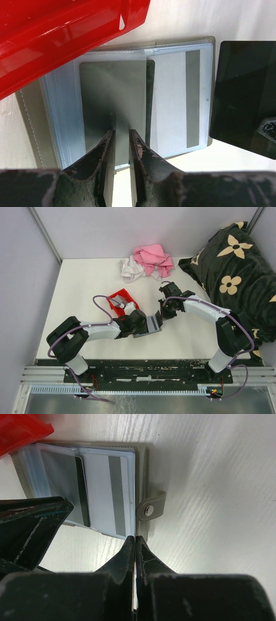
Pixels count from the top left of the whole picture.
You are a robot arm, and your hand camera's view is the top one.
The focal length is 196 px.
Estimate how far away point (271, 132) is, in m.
0.14
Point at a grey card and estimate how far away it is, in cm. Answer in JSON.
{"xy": [112, 95], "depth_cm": 13.7}
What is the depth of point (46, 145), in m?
0.13
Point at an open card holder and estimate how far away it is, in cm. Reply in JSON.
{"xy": [30, 131], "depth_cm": 12.9}
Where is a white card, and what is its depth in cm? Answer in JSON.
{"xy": [169, 100], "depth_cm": 15.7}
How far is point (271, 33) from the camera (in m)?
0.20
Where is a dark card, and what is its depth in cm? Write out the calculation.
Pixel: (255, 90)
Opposite edges: (236, 146), (267, 41)
Size in the image = sqrt((267 - 236)^2 + (146 - 41)^2) = 109 px
Real size: about 8.3 cm
Depth = focal length * real size / size in the image = 196 * 8.3 / 109 = 14.9 cm
